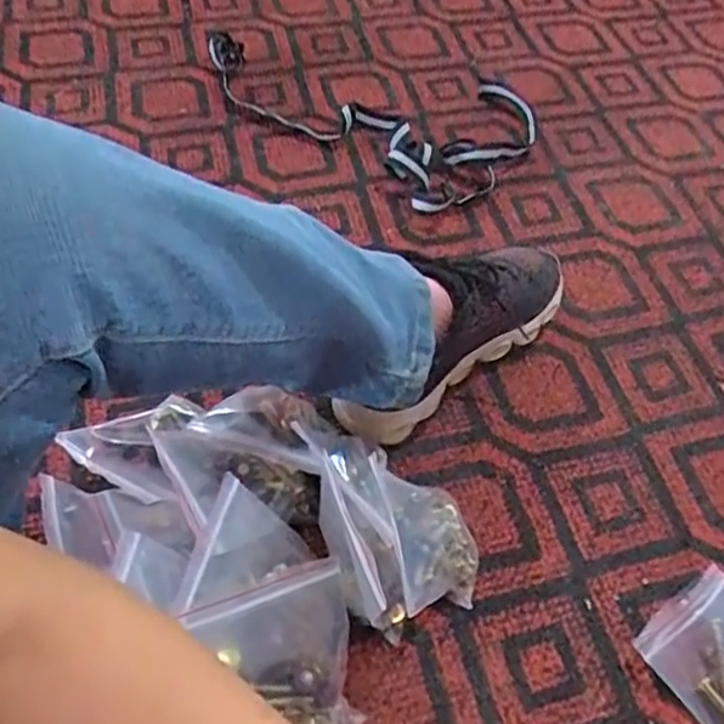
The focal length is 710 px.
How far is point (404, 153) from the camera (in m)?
0.84
